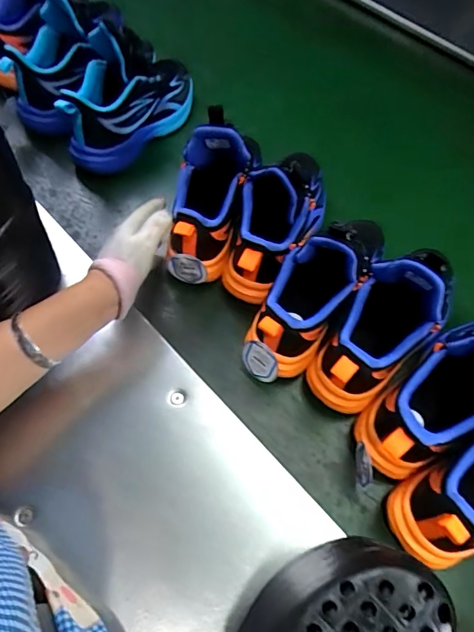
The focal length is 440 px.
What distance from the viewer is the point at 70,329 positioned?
1.348 feet

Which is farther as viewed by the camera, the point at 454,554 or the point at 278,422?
the point at 278,422

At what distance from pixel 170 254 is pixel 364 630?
1.339 ft

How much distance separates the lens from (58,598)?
0.335 meters

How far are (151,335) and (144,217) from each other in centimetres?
13.1

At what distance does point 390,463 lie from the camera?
0.424 metres

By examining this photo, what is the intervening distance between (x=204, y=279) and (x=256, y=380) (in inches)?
5.38

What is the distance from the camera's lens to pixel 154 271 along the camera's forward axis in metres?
0.554

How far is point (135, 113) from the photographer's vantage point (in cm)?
60.9

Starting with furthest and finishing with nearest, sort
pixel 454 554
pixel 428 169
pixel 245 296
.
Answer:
pixel 428 169
pixel 245 296
pixel 454 554

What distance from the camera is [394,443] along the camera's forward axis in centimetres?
37.1

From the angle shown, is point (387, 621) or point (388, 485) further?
point (388, 485)

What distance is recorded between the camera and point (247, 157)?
49.7 centimetres

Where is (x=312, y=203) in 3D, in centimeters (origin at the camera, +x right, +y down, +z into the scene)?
(8.5, -12.7, 49.7)

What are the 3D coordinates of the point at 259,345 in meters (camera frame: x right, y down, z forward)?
(0.023, 0.031, 0.459)

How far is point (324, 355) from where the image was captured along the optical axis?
47.5cm

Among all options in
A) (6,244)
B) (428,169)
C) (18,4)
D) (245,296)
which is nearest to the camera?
(6,244)

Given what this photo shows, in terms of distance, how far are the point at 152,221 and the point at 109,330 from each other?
129 millimetres

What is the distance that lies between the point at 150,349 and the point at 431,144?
1040 millimetres

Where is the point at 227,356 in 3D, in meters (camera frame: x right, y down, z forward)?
(-0.011, 0.047, 0.504)

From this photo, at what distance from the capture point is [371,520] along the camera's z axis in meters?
0.427

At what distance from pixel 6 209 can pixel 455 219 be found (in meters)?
1.218

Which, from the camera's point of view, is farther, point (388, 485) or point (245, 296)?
point (245, 296)
